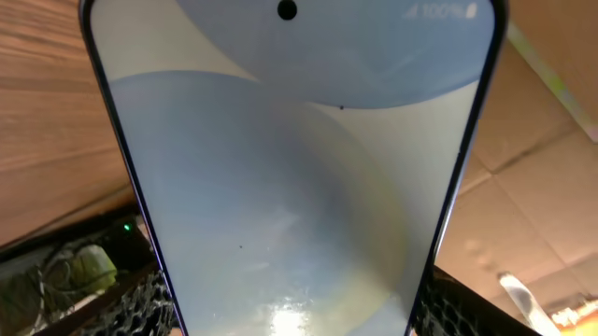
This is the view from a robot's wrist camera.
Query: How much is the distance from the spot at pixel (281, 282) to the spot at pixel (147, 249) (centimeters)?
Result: 49.4 cm.
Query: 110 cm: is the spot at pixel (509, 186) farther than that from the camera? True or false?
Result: False.
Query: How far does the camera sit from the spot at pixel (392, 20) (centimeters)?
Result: 5.4 cm.
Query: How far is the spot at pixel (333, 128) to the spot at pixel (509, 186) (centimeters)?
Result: 91.8 cm.
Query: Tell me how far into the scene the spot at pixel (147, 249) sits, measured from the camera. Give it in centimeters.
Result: 49.8 cm.
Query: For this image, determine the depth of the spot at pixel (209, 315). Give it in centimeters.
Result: 8.9 cm.
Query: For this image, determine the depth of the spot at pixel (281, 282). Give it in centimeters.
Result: 8.3 cm.
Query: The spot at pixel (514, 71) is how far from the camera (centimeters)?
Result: 74.5 cm.
